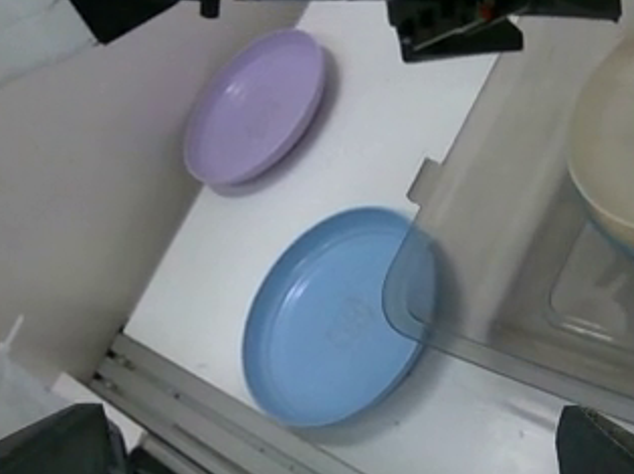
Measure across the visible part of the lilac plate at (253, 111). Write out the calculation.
Physical size ≈ 20.0 cm
Edge pixels: (192, 173), (320, 45)
Size in the image = sqrt((320 - 192)^2 + (173 - 45)^2) = 181 px
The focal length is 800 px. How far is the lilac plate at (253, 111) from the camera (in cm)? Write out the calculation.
Depth = focal length * physical size / size in the image = 800 * 20.0 / 181 = 88.4 cm
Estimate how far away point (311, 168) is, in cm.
79.2
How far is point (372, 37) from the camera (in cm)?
82.0
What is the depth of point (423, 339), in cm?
60.2
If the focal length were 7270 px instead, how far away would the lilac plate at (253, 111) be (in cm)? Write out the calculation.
Depth = focal length * physical size / size in the image = 7270 * 20.0 / 181 = 803.3 cm
